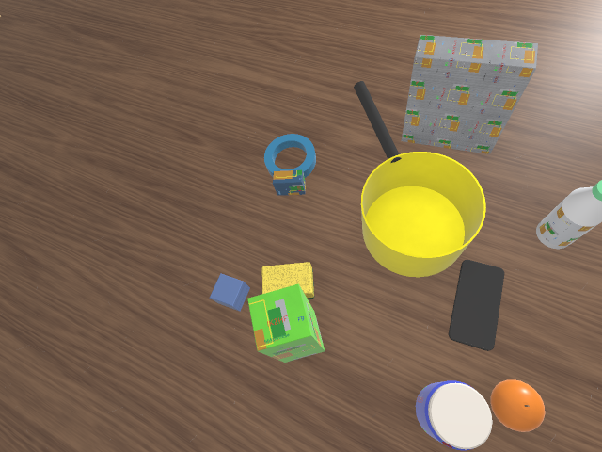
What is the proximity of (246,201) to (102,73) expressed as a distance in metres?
0.632

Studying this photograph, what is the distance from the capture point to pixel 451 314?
64.3cm

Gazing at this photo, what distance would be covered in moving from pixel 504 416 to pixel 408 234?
32.7 cm

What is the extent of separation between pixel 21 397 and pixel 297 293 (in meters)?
0.606

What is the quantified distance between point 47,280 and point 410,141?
2.746 feet

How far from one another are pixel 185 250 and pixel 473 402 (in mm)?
580

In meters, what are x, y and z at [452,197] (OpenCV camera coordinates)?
(0.292, -0.055, 0.710)

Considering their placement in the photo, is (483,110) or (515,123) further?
(515,123)

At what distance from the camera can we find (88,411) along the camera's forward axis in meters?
0.668

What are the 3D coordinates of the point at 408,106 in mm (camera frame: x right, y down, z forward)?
(206, -228, 706)

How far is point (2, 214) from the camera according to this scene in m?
0.887

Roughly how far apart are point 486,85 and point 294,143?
1.283 feet

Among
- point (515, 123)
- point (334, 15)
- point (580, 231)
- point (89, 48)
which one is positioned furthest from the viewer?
point (89, 48)

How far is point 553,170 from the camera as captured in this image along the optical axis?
725mm

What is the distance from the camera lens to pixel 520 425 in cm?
51.9

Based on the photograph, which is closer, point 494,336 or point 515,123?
point 494,336

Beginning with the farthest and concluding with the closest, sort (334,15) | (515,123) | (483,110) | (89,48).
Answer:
(89,48), (334,15), (515,123), (483,110)

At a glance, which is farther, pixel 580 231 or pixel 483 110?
pixel 483 110

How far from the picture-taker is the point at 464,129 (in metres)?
0.717

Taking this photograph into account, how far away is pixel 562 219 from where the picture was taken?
596 mm

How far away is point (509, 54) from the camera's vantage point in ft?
1.893

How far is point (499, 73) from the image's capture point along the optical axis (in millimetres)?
586

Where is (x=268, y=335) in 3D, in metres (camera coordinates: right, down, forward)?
(-0.042, 0.143, 0.482)
